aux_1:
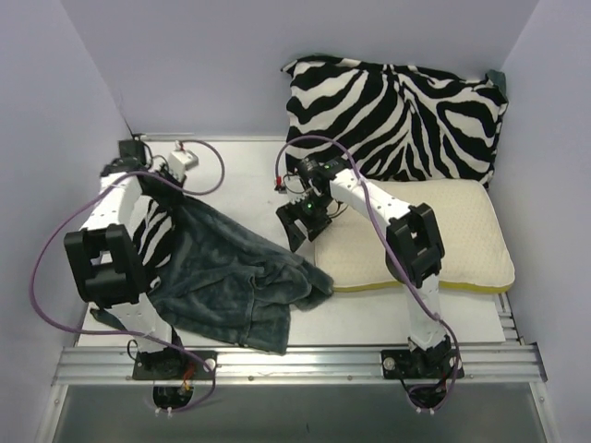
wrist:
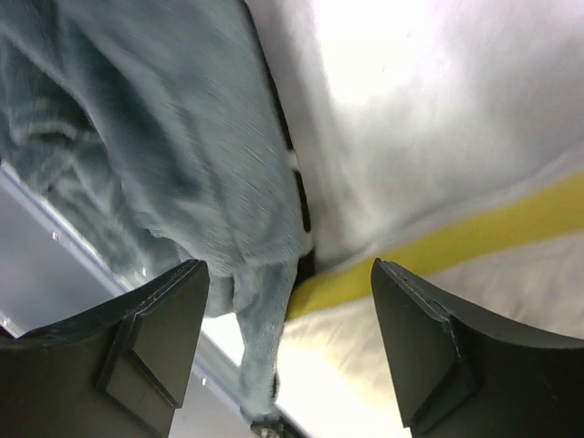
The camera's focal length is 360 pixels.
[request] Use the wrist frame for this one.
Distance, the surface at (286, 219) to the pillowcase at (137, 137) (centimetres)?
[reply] 8.5 centimeters
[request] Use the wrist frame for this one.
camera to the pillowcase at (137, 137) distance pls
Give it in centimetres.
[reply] 17.9 centimeters
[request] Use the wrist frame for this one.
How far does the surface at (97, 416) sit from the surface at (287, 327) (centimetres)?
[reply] 13.8 centimeters
